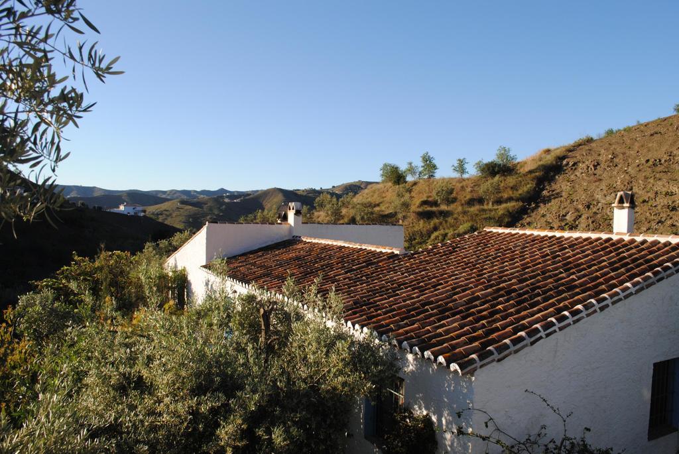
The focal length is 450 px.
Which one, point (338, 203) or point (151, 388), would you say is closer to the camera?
point (151, 388)

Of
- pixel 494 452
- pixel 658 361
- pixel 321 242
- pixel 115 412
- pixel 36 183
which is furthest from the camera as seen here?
pixel 321 242

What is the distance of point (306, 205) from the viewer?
66750mm

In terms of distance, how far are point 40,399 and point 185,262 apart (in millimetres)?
13079

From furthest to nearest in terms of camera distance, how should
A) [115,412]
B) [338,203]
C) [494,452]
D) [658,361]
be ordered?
[338,203], [658,361], [494,452], [115,412]

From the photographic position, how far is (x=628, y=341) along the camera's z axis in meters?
6.83

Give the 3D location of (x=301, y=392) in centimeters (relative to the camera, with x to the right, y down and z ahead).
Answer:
(-47, 204, 554)

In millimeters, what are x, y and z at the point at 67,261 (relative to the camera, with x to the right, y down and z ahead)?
(-20638, 2621, 34156)

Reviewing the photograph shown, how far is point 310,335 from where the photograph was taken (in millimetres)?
5977

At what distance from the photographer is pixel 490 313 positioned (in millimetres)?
6910

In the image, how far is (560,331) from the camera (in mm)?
6141

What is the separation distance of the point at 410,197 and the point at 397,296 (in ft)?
118

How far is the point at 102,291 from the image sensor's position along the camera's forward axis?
50.4ft

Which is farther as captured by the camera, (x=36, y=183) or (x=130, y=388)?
(x=130, y=388)

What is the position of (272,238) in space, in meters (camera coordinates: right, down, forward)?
(-2.53, 0.42, 16.88)

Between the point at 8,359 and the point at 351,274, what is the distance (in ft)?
22.0

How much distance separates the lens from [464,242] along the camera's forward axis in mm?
12328

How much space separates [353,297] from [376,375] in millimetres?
2890

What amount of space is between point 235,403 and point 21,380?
4161 millimetres

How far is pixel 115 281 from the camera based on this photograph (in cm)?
1619

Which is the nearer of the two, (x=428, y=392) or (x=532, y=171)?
(x=428, y=392)

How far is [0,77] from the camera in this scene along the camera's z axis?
310 cm

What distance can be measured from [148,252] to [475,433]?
20886 millimetres
